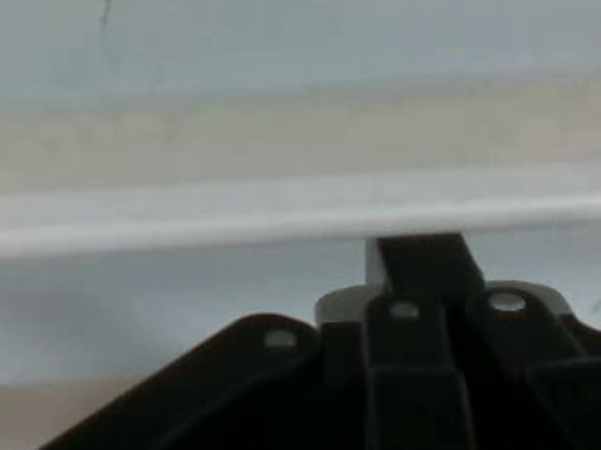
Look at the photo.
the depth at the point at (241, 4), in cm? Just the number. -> 41.6
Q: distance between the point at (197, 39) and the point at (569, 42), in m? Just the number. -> 0.136
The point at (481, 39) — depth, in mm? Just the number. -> 425
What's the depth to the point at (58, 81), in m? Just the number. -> 0.415
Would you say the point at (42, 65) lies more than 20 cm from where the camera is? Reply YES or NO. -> YES
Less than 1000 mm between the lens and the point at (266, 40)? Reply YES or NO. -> YES
